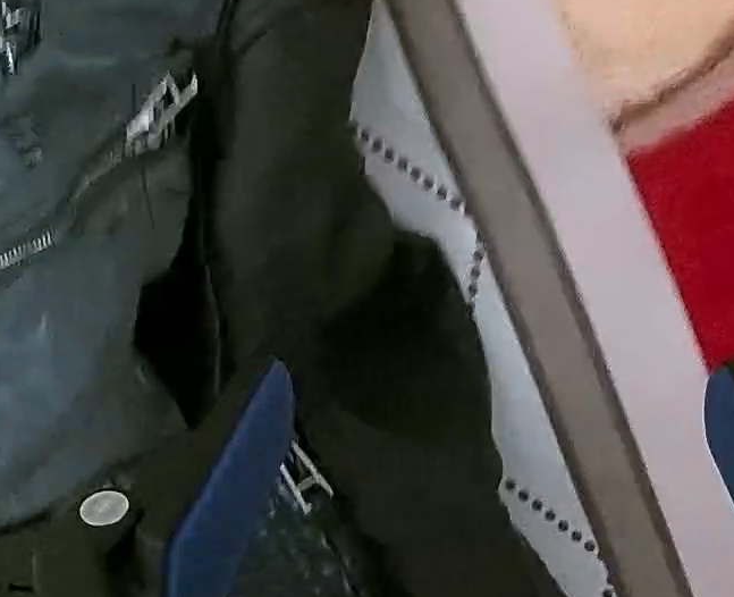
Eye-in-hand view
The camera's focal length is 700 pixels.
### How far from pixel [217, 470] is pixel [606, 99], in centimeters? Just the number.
14.7

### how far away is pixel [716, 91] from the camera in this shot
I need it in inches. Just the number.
6.6

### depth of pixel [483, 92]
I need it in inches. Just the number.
7.6

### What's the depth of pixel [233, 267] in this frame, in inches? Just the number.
7.1

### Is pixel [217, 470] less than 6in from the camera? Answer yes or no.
Yes

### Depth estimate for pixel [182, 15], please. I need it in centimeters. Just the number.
18.6

